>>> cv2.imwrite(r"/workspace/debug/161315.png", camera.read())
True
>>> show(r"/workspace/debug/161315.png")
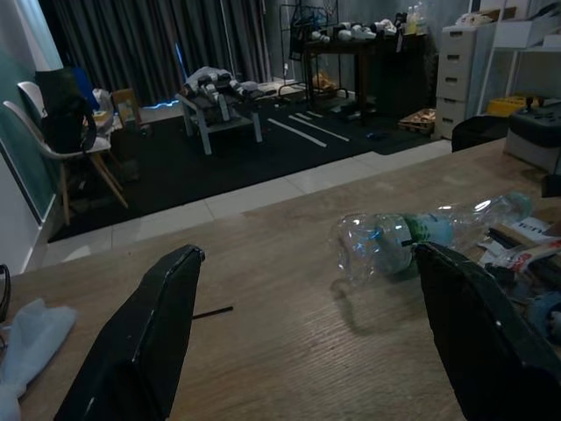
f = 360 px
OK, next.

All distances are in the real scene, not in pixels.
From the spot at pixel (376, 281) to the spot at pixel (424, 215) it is 78 millimeters.
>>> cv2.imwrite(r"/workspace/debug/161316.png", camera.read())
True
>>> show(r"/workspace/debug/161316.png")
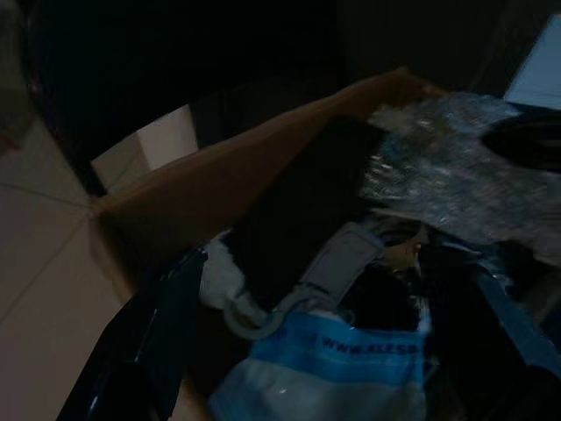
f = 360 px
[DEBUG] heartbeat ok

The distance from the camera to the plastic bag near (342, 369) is 350 millimeters.
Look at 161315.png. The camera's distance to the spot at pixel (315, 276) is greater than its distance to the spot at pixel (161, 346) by 293 millimeters.
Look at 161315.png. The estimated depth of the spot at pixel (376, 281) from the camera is 349 millimeters.
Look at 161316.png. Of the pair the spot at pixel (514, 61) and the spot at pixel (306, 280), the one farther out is the spot at pixel (514, 61).
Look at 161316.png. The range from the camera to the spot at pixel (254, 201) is 486 millimeters.
